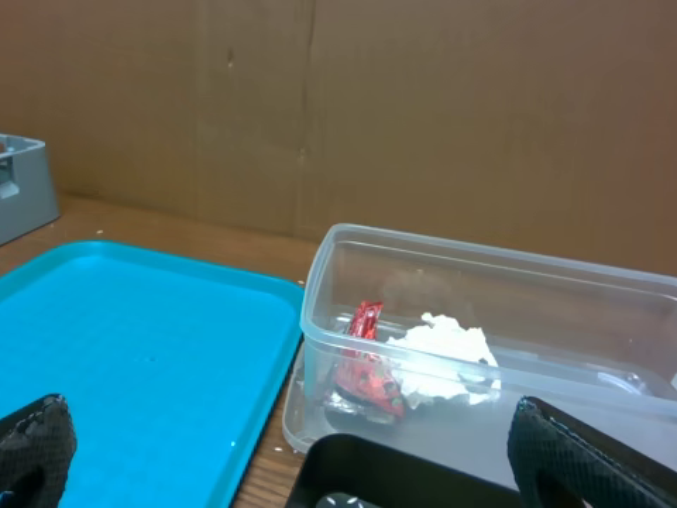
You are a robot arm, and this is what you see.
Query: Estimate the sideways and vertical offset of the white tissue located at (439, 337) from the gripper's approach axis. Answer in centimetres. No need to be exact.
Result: 12 centimetres right, 15 centimetres down
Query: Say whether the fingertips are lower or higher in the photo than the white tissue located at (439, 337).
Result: lower
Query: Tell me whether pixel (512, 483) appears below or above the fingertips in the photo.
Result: below
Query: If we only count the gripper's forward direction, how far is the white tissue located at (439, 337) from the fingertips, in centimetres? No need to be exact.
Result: 25 centimetres
